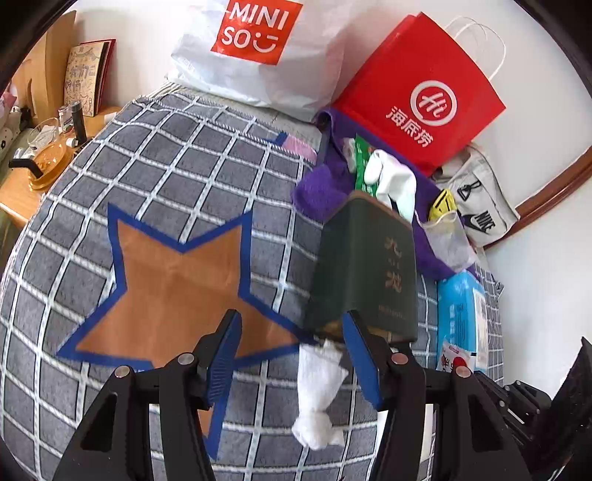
the surface at (x=264, y=127) depth (from camera) = 10.1 inches
the surface at (x=113, y=226) depth estimate = 5.4 inches
farther item, the surface at (x=309, y=341) vs the surface at (x=146, y=296) = the surface at (x=309, y=341)
